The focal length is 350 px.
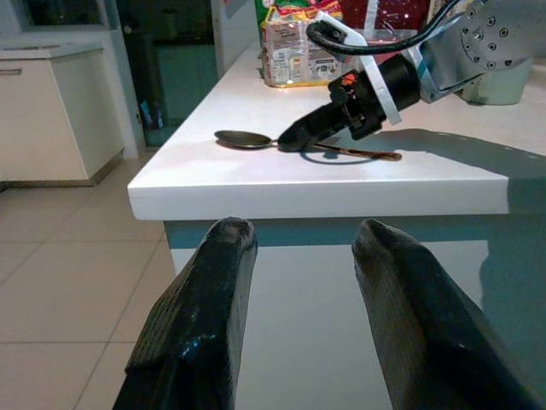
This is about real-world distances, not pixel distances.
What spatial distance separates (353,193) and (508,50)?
0.499 feet

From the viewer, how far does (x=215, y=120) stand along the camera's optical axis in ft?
1.574

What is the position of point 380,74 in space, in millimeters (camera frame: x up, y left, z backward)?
(114, -91, -295)

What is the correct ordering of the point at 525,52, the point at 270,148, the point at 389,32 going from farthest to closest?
the point at 389,32
the point at 270,148
the point at 525,52

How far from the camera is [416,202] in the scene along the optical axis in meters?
0.298

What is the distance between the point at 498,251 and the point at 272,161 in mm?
240

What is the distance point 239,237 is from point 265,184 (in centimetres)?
21.6

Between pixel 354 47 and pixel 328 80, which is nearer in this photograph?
pixel 354 47

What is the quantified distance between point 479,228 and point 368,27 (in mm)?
441

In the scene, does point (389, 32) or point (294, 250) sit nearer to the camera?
point (294, 250)

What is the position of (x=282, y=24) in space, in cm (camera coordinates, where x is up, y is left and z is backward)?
(32.8, -1.6, -61.6)

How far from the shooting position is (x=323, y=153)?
354 millimetres

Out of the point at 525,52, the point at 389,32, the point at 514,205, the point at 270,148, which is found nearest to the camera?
the point at 525,52

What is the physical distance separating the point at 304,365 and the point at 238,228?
1.287ft

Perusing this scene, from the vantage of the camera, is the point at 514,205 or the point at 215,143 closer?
the point at 514,205

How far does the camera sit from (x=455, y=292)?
0.216 ft

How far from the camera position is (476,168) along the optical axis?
309 mm

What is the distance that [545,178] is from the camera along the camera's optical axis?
288 millimetres

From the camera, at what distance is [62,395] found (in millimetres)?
854

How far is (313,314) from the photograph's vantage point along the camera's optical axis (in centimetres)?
38.5

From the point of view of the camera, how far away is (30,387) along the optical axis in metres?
0.869

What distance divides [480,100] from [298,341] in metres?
0.441

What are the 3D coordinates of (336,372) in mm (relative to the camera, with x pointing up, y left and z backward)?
(-209, -79, -433)
